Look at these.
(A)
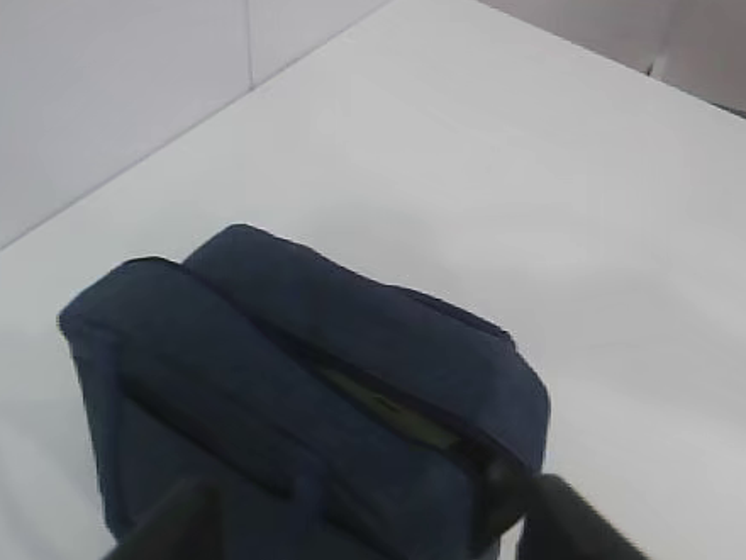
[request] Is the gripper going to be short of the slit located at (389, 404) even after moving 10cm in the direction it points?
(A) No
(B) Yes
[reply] B
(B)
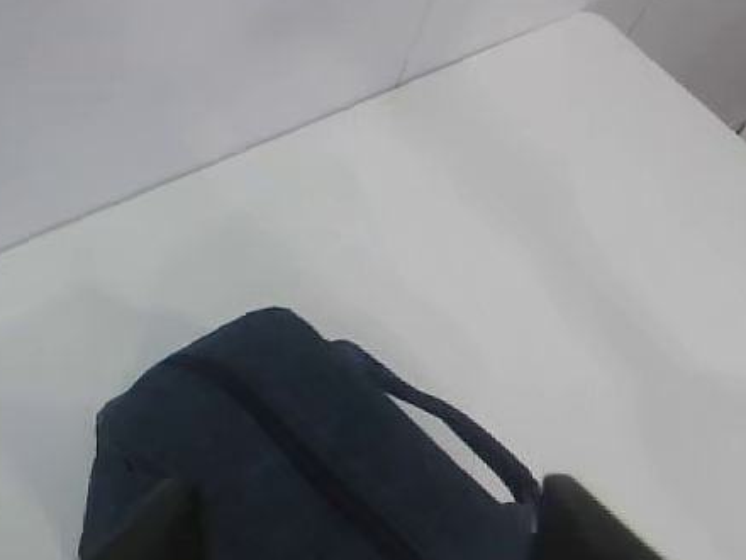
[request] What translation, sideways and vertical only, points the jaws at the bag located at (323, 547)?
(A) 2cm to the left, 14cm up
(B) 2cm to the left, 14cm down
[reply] B
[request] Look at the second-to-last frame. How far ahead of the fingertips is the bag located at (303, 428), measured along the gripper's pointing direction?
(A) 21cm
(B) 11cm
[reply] A
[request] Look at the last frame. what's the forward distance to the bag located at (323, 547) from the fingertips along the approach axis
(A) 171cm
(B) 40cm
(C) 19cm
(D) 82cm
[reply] C
